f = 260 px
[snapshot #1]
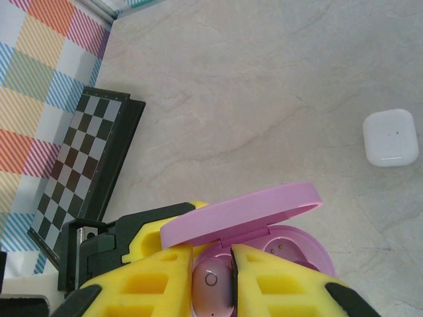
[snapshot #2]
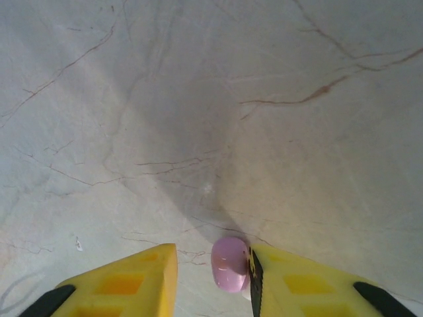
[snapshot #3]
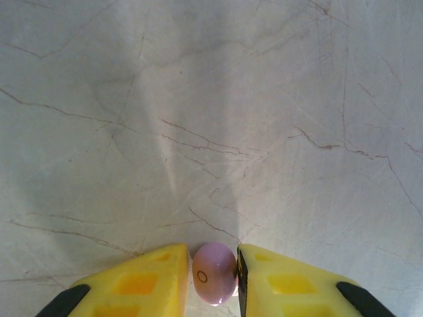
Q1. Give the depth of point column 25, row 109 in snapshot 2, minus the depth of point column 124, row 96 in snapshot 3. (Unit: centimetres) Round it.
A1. 6 cm

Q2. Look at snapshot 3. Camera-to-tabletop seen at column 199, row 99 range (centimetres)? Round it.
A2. 8 cm

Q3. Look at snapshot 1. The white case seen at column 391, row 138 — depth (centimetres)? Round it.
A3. 26 cm

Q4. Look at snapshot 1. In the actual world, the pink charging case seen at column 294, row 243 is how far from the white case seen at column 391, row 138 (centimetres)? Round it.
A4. 22 cm

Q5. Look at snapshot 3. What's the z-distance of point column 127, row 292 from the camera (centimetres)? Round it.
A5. 7 cm

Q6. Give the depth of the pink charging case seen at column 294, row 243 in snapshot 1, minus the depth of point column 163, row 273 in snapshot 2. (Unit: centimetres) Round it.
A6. 4 cm

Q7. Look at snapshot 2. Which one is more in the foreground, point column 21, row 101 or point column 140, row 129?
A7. Point column 140, row 129

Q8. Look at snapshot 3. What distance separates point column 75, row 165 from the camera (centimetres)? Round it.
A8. 7 cm

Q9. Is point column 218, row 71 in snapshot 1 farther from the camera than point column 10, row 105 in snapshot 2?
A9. Yes

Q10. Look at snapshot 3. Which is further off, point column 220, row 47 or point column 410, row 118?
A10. Point column 410, row 118

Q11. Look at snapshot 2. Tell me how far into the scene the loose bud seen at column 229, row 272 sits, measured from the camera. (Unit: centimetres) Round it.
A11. 10 cm

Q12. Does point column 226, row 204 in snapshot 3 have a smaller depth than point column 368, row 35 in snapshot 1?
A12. Yes

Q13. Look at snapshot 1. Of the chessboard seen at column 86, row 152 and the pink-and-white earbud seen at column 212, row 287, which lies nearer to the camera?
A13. The pink-and-white earbud

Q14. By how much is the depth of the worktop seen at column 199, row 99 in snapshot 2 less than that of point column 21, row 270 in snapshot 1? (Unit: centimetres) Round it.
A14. 52 cm

